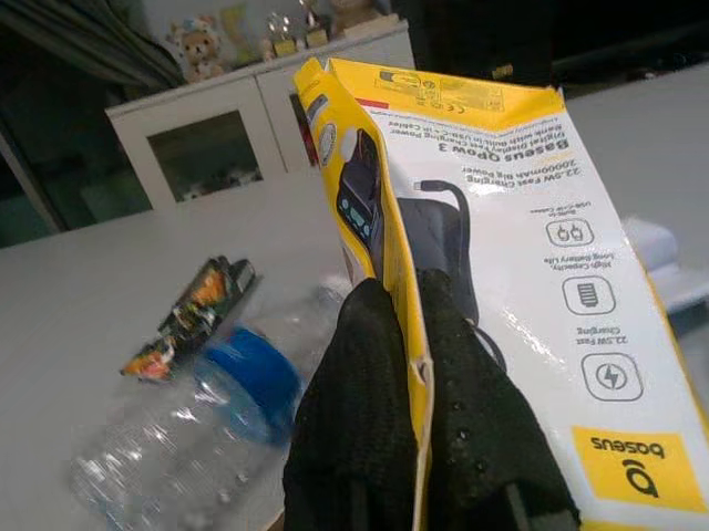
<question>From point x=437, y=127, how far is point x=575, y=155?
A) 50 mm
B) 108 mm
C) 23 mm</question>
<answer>A) 50 mm</answer>
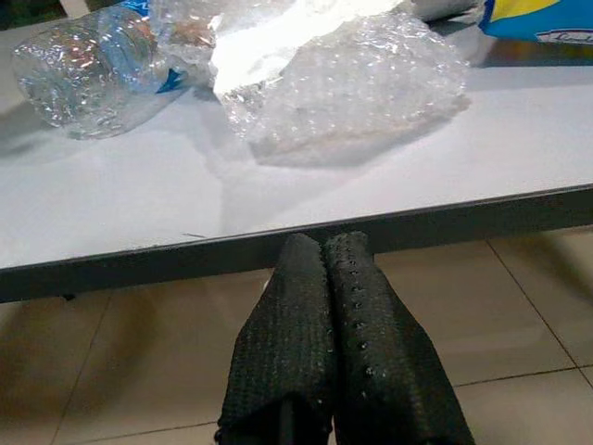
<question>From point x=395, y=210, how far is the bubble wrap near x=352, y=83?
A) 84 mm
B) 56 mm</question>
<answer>B) 56 mm</answer>
